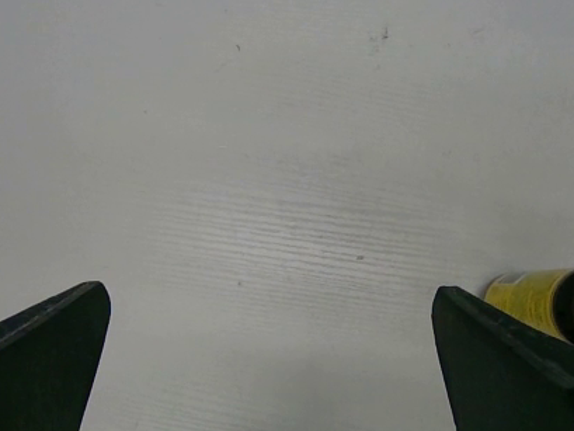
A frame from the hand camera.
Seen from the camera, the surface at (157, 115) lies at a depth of 353 mm.
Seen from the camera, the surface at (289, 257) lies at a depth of 333 mm.
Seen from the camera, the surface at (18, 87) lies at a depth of 361 mm.
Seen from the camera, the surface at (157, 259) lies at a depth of 336 mm.
